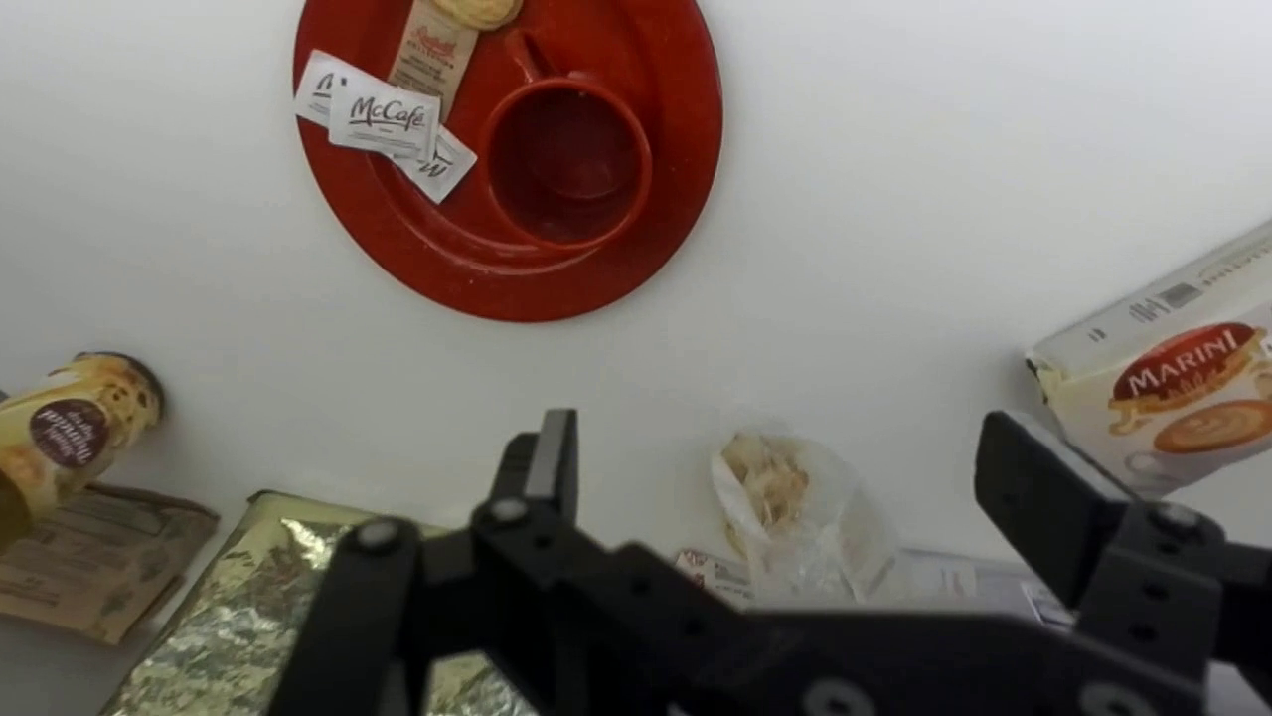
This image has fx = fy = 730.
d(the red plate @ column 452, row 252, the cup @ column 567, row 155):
4.0in.
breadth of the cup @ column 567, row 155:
3.5in.
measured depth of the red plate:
19.1in.
